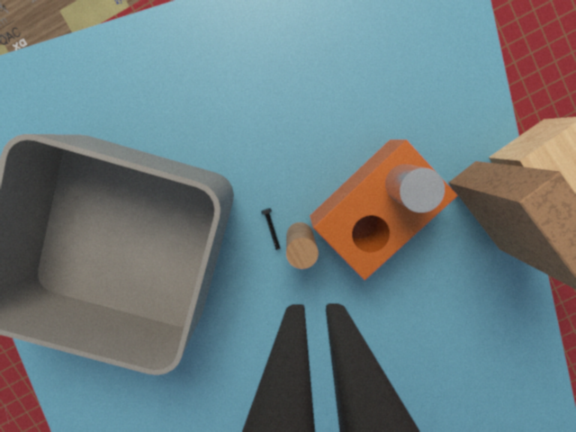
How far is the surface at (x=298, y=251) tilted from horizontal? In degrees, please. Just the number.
0
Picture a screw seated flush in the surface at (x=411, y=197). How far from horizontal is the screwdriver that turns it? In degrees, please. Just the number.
90
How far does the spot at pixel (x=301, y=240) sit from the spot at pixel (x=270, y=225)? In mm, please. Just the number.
49
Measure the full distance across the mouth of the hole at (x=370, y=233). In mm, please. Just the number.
22
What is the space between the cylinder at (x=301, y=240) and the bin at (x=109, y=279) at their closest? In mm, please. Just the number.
40
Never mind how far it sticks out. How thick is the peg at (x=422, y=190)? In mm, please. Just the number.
22
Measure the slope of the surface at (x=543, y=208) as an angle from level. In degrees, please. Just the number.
0
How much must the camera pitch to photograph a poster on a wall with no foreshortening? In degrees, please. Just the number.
81
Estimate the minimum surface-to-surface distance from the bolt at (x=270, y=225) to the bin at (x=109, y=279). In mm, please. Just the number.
20
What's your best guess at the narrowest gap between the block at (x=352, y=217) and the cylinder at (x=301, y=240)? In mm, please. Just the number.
5
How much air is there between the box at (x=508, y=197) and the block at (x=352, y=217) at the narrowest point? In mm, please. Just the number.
9
